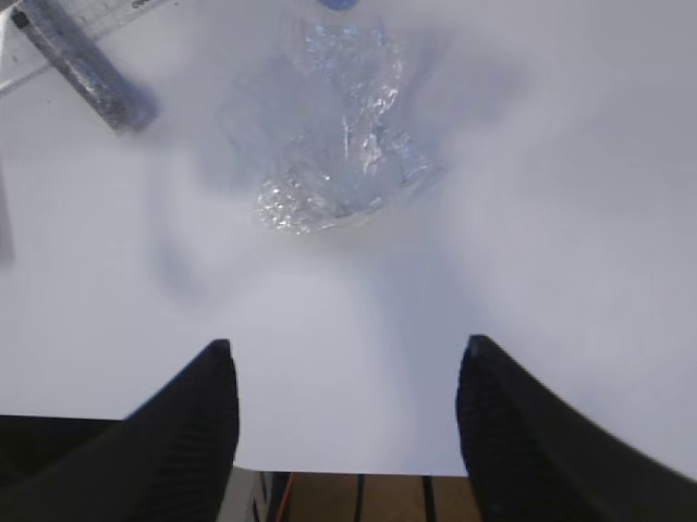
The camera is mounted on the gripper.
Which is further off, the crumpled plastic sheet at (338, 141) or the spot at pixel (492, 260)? The spot at pixel (492, 260).
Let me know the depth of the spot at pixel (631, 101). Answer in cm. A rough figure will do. 25 centimetres.
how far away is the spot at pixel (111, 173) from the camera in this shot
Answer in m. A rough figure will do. 0.23 metres.
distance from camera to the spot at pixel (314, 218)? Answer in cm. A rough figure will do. 23 centimetres.
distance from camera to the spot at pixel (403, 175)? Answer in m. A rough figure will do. 0.21 metres.
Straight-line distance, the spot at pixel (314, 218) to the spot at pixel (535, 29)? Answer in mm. 128 millimetres.
